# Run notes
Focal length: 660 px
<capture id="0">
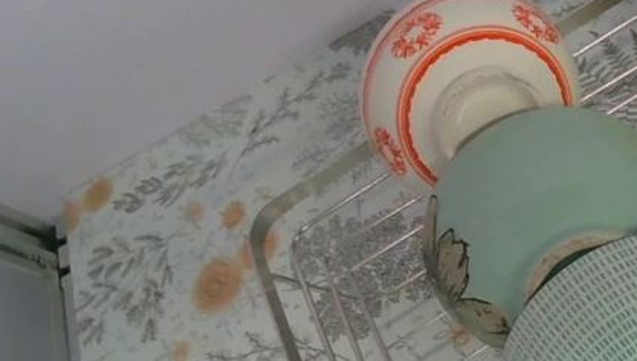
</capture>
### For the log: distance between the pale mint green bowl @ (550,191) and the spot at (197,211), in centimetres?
34.6 cm

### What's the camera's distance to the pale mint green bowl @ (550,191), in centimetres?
24.4 cm

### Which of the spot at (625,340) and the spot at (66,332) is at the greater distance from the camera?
the spot at (66,332)

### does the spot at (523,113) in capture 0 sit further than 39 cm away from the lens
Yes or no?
no

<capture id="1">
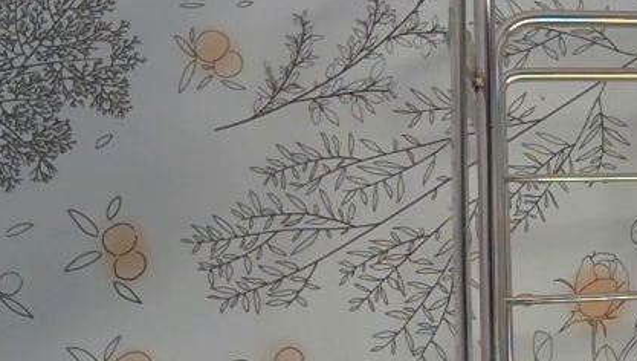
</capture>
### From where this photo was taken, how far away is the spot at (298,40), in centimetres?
20.3 cm

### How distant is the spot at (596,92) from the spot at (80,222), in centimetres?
15.4 cm

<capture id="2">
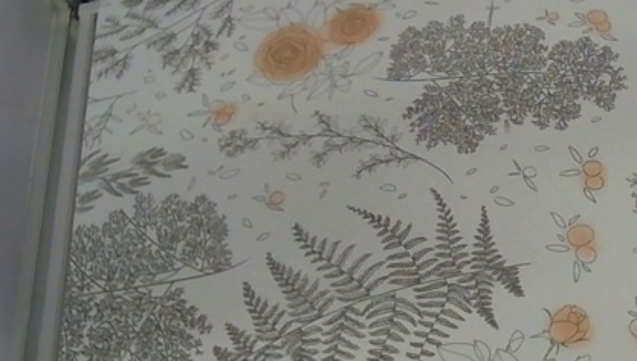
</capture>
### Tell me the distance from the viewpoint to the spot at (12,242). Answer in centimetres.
43.5 cm

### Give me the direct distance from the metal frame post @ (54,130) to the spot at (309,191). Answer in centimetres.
19.7 cm

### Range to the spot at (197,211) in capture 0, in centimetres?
53.9 cm

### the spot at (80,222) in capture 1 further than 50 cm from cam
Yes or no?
no

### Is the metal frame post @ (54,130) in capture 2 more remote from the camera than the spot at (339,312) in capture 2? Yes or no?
yes

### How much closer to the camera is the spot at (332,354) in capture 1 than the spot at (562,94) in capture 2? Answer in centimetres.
15.0 cm

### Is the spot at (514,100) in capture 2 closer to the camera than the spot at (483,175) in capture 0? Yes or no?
no

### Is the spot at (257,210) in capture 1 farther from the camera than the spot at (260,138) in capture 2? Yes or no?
no

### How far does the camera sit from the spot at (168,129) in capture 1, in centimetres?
20.3 cm

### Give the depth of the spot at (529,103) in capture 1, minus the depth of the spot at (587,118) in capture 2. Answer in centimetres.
-13.6 cm

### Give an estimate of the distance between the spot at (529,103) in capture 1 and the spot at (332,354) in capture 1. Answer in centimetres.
9.3 cm

